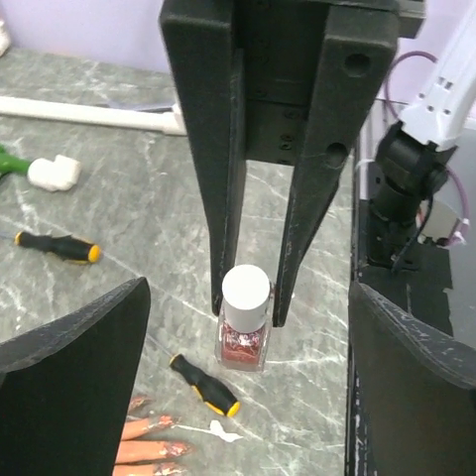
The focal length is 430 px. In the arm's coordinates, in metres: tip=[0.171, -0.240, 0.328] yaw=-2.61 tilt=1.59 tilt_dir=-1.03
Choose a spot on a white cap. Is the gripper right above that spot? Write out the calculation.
White cap: pixel (245, 287)
Going straight down, the gripper lands at: (249, 290)
Error right in the image ~ -0.001 m
Error up in the image ~ -0.005 m
Image right, in the arm's axes = (cos(yaw), sin(yaw)) = (cos(-2.61), sin(-2.61)) = (-0.862, -0.507)
Image up, in the arm's axes = (-sin(yaw), cos(yaw)) = (0.507, -0.862)
Move = error right * image right + error up * image up = -0.001 * (-0.862, -0.507) + (-0.005) * (0.507, -0.862) = (-0.002, 0.005) m
Goal = tip + move = (0.171, -0.240) + (-0.002, 0.005) = (0.169, -0.235) m
Distance to move = sqrt((-0.002)**2 + 0.005**2) = 0.005 m
Lined up (within 0.02 m)? 0.005 < 0.02, so yes
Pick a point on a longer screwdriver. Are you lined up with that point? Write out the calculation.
Longer screwdriver: pixel (67, 247)
Going straight down, the gripper lands at: (249, 290)
Error right in the image ~ -0.207 m
Error up in the image ~ 0.230 m
Image right, in the arm's axes = (cos(yaw), sin(yaw)) = (cos(-2.61), sin(-2.61)) = (-0.862, -0.507)
Image up, in the arm's axes = (-sin(yaw), cos(yaw)) = (0.507, -0.862)
Move = error right * image right + error up * image up = -0.207 * (-0.862, -0.507) + 0.230 * (0.507, -0.862) = (0.295, -0.093) m
Goal = tip + move = (0.171, -0.240) + (0.295, -0.093) = (0.466, -0.333) m
Distance to move = sqrt(0.295**2 + (-0.093)**2) = 0.309 m
Lined up (within 0.02 m)? 0.309 >= 0.02, so no
